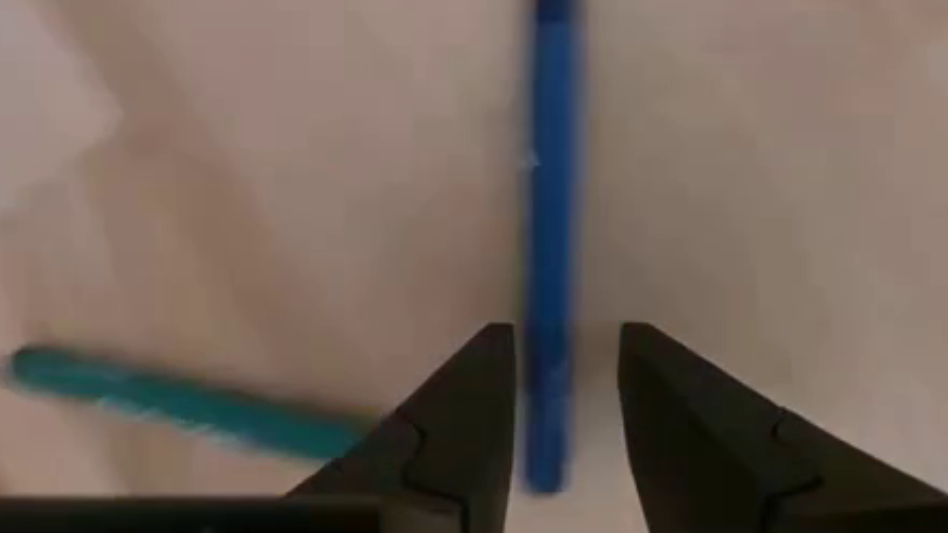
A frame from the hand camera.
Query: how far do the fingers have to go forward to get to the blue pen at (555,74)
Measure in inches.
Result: 0.3 in
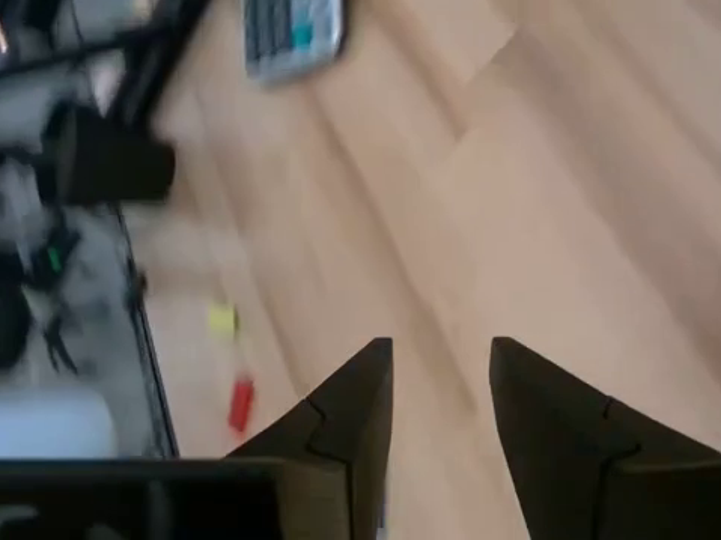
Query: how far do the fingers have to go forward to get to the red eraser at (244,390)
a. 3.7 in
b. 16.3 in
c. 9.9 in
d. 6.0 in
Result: c. 9.9 in
